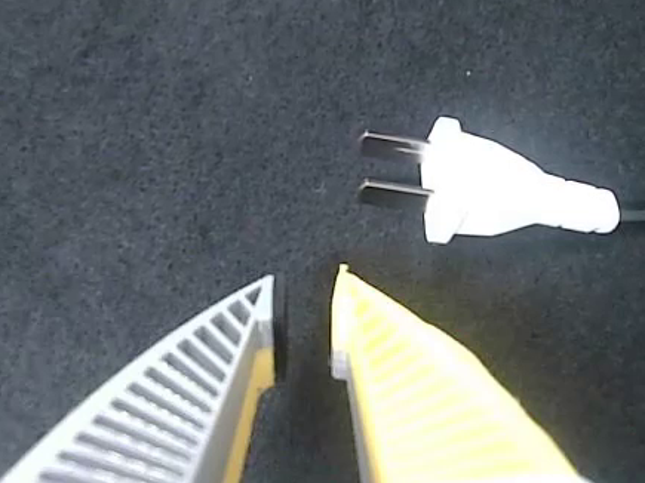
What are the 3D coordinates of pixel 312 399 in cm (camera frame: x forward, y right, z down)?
(14.2, -0.2, 3.2)

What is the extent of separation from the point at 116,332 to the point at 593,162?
0.352 feet

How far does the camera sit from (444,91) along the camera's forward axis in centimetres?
14.4

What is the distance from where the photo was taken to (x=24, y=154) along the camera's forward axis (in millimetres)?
145

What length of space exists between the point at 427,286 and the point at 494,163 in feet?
0.096

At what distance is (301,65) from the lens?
0.145 m

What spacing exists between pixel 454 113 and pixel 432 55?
14mm

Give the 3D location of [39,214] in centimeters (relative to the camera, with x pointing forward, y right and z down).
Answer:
(14.4, -6.1, -0.6)

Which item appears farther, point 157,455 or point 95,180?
point 95,180

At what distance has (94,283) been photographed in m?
0.144

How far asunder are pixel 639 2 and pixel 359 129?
0.067 metres

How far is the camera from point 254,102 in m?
0.145

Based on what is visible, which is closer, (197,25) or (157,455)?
(157,455)

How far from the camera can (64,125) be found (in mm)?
145

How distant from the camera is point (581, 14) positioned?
14.5 centimetres

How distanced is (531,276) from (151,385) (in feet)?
0.270

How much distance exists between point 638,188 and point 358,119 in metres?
0.061

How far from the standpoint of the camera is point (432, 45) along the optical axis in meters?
0.145

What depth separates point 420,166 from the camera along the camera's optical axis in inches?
5.61

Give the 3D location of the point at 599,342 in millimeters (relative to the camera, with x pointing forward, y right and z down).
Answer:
(143, 57, 21)

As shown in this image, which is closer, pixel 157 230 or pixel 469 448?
pixel 469 448
